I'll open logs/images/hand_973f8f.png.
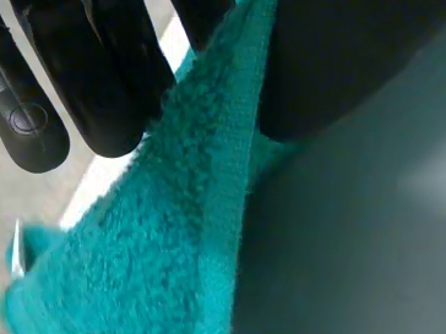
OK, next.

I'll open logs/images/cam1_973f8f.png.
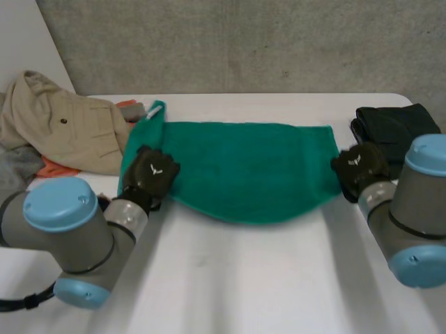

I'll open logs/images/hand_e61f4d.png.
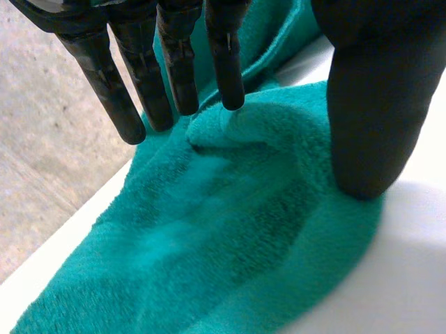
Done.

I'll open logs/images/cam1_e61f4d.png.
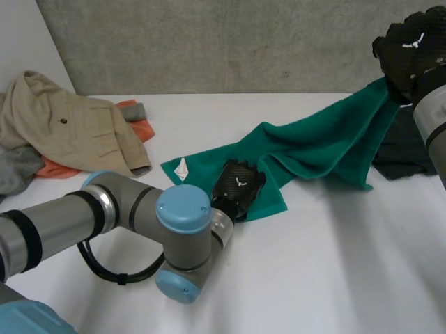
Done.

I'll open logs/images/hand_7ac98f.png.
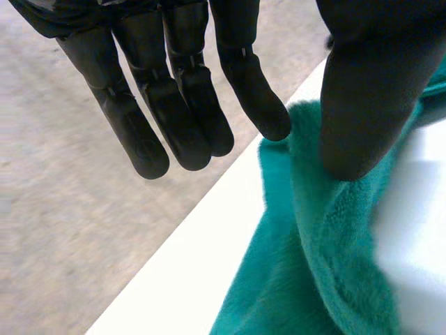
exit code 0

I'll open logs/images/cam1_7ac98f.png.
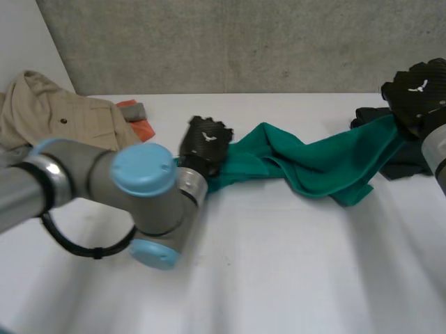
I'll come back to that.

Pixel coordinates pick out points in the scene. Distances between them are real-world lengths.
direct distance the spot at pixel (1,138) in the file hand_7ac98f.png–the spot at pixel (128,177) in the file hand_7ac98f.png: 228 mm
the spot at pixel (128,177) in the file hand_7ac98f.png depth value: 570 mm
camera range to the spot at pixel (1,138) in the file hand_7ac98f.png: 489 mm
